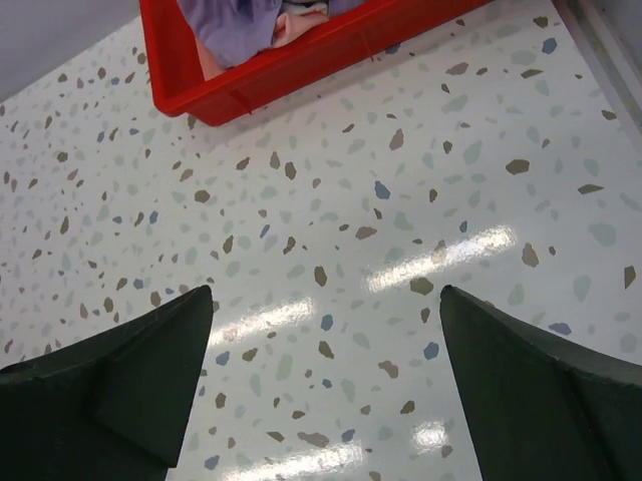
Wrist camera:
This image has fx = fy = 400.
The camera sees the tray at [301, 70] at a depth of 404 mm.
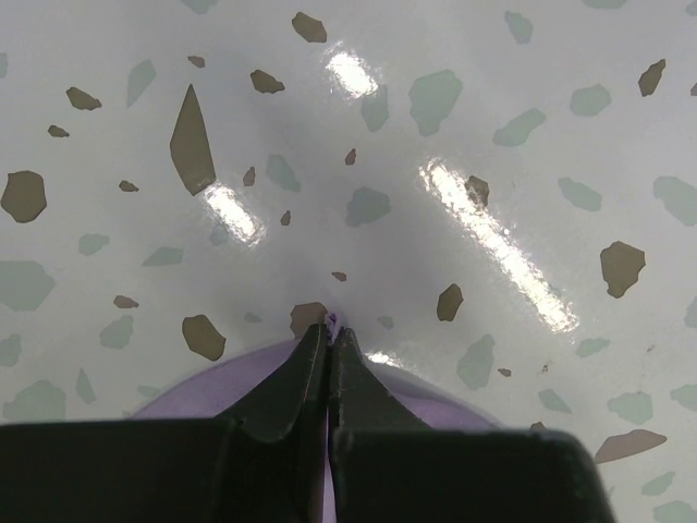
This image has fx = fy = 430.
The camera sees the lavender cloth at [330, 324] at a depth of 149 mm.
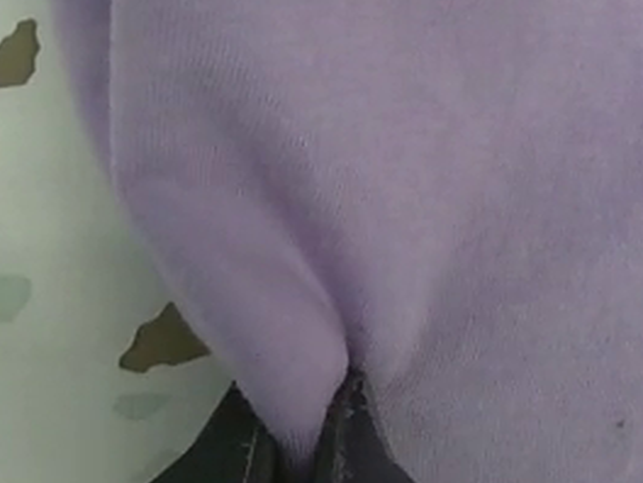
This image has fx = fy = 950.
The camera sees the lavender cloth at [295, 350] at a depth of 134 mm.
